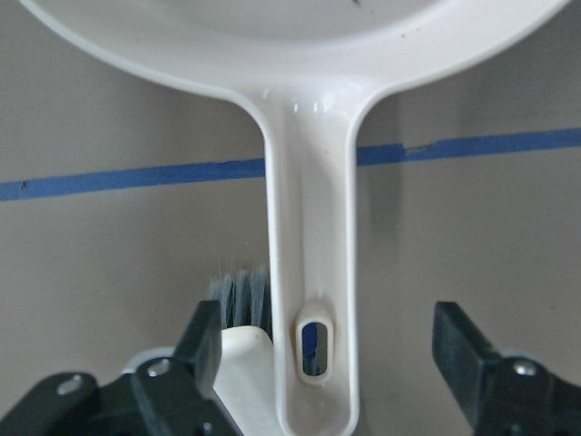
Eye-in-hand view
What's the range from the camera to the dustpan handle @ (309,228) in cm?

20.8 cm.

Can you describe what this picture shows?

A white dustpan-like tool with a slotted handle lies over a white brush with grey bristles, between two black gripper fingers, with a strip of blue tape running behind them.

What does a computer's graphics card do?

It processes the images and video that a computer shows on its screen.

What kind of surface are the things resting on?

A plain grey surface with blue tape

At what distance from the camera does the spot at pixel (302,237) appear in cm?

20.9 cm.

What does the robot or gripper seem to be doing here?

It seems to be lining up its fingers around a handle, perhaps to pick it up.

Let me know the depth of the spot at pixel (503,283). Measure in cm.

23.6 cm.

